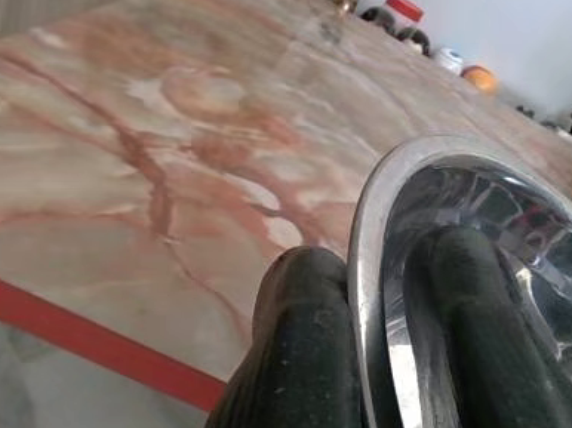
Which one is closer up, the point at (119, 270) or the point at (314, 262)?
The point at (314, 262)
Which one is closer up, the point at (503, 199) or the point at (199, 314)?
The point at (503, 199)
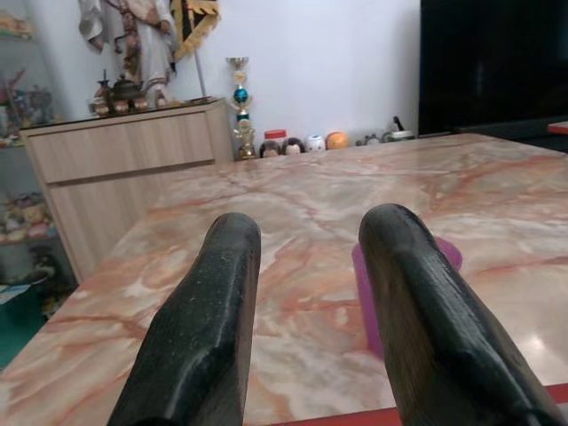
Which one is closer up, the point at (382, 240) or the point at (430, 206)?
The point at (382, 240)
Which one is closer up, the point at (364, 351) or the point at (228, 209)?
The point at (364, 351)
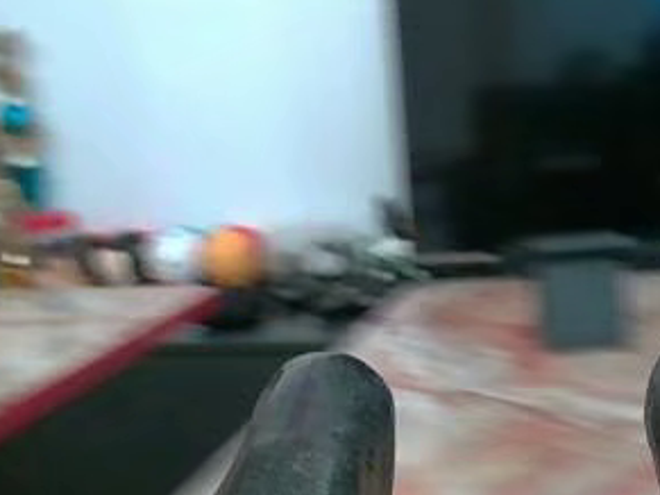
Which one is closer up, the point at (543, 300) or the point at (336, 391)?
The point at (336, 391)
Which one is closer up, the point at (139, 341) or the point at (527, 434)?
The point at (527, 434)
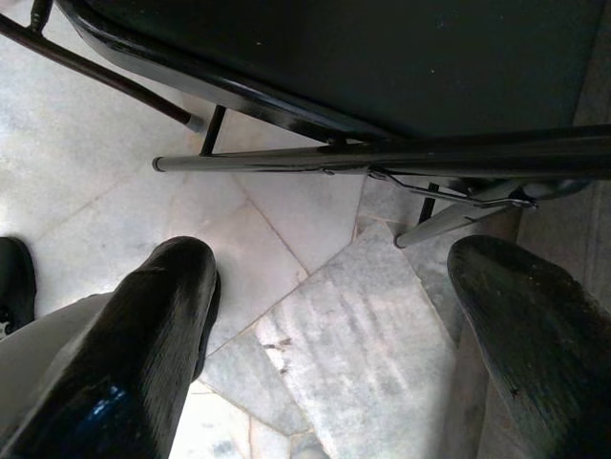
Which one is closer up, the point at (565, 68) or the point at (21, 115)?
The point at (565, 68)
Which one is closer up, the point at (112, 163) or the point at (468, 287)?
The point at (468, 287)
